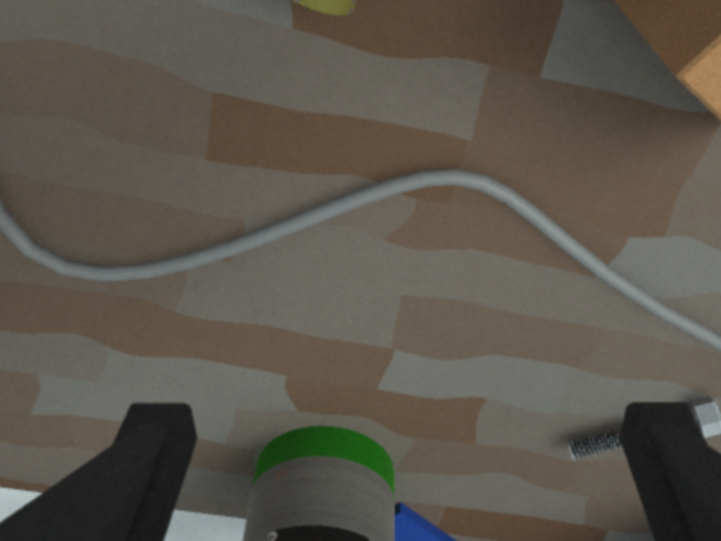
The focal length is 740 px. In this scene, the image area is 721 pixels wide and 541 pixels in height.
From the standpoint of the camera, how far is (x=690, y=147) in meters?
0.214

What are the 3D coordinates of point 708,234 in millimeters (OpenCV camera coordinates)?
(112, -11, 232)

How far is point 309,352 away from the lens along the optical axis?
0.882ft

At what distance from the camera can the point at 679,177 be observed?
0.220 meters

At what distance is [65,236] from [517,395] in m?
0.169

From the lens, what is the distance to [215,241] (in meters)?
0.240

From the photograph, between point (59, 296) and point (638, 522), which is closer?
point (59, 296)

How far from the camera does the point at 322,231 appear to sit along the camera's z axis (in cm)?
23.7

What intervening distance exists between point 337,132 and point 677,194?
10.6 cm

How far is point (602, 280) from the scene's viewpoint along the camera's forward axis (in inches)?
9.42

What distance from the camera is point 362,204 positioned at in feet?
0.737

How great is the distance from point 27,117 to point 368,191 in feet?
0.330

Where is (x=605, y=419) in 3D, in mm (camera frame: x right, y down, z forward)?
(96, 58, 285)

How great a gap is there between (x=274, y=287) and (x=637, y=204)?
12.1cm

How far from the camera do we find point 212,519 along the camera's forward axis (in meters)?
0.332
